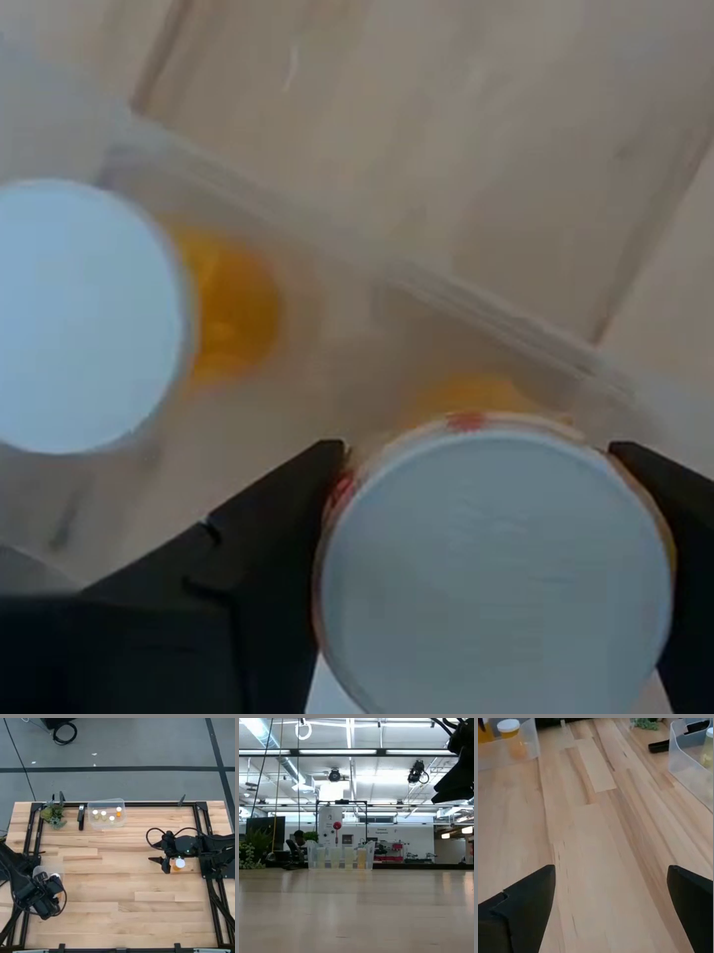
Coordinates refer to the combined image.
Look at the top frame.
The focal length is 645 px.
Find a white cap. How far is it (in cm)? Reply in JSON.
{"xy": [490, 565], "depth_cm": 8.0}
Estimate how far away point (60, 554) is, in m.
0.186
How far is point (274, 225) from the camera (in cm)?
16.9
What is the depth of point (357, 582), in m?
0.080
